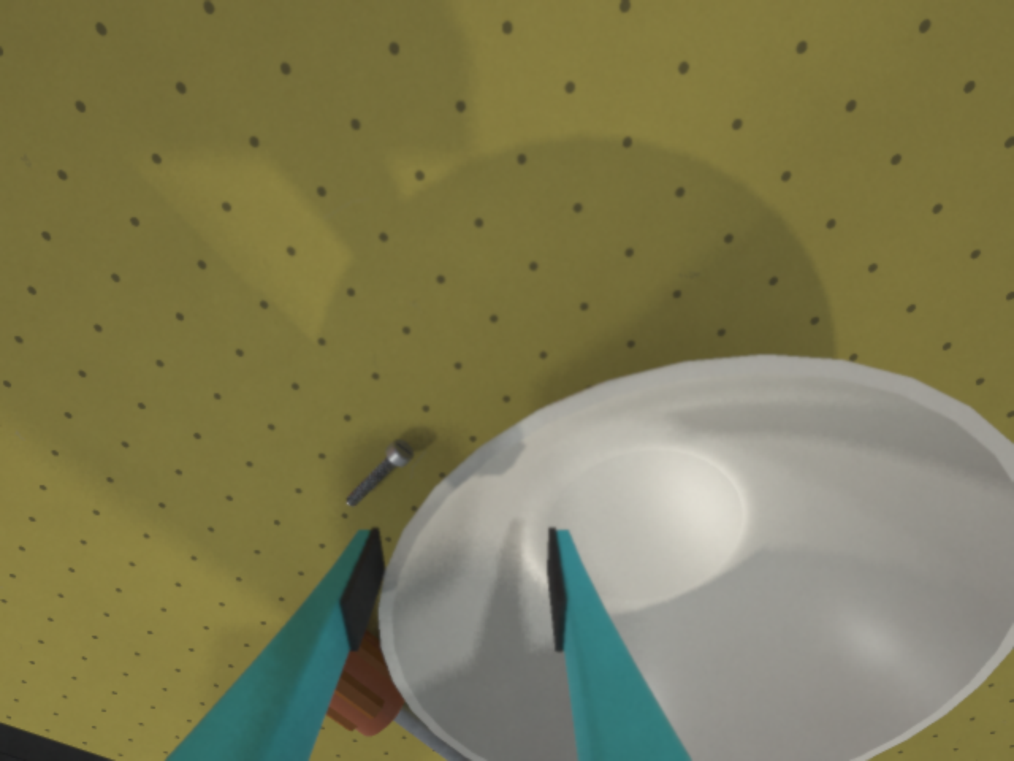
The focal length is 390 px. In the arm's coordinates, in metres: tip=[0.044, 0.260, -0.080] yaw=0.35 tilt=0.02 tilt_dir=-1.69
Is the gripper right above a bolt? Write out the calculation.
Bolt: at (395, 457)
Spot straight below the gripper: (471, 508)
Offset right in the picture ≈ -0.022 m
Offset up in the picture ≈ 0.006 m
Picture right, in the arm's axes = (cos(yaw), sin(yaw)) = (cos(0.35), sin(0.35)) = (0.939, 0.343)
Picture up, in the arm's axes = (-sin(yaw), cos(yaw)) = (-0.343, 0.939)
Move = offset right × picture right + offset up × picture up = -0.022 × (0.939, 0.343) + 0.006 × (-0.343, 0.939) = (-0.023, -0.002) m
New position = tip + move = (0.044, 0.260) + (-0.023, -0.002) = (0.021, 0.258) m
Distance to move = √((-0.023)² + (-0.002)²) = 0.023 m
Lined up (within 0.02 m)? 0.023 ≥ 0.02, so no
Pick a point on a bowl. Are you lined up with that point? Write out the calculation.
Bowl: at (718, 562)
Spot straight below the gripper: (471, 508)
Offset right in the picture ≈ 0.077 m
Offset up in the picture ≈ -0.037 m
Picture right, in the arm's axes = (cos(yaw), sin(yaw)) = (cos(0.35), sin(0.35)) = (0.939, 0.343)
Picture up, in the arm's axes = (-sin(yaw), cos(yaw)) = (-0.343, 0.939)
Move = offset right × picture right + offset up × picture up = 0.077 × (0.939, 0.343) + (-0.037) × (-0.343, 0.939) = (0.085, -0.008) m
New position = tip + move = (0.044, 0.260) + (0.085, -0.008) = (0.129, 0.252) m
Distance to move = √(0.085² + (-0.008)²) = 0.085 m
Lined up (within 0.02 m)? 0.085 ≥ 0.02, so no
